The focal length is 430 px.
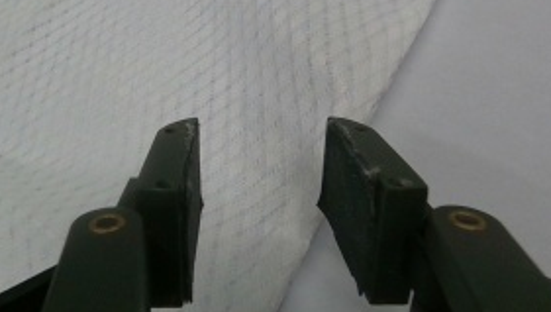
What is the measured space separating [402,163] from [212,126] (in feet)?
0.260

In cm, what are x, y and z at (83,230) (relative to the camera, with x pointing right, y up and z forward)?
(-3.1, -1.2, 6.6)

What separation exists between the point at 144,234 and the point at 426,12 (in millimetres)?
130

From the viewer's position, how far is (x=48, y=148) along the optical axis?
15.1 centimetres

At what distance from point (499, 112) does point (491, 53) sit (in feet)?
0.071

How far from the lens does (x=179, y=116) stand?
0.490 feet

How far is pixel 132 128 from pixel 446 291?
11.8cm

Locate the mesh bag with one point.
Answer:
[116,53]

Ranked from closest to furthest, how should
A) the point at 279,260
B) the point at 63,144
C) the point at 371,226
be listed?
the point at 371,226 < the point at 279,260 < the point at 63,144

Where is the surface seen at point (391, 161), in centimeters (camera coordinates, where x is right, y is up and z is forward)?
(2.2, -0.1, 8.3)

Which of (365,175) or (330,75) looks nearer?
(365,175)

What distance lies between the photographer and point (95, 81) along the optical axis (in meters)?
0.160

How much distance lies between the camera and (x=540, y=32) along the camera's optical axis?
0.474 feet

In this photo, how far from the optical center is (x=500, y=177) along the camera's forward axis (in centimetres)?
12.8

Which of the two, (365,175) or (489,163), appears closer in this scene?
(365,175)

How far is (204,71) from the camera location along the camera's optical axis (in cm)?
15.6

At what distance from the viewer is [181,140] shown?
0.091 m

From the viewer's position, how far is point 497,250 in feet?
0.222
